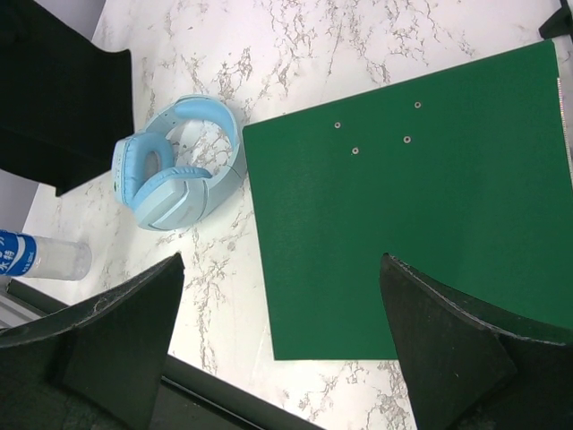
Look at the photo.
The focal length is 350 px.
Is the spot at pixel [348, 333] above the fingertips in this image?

No.

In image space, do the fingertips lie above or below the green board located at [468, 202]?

Below.

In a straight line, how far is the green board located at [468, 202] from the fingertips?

10.1 in.

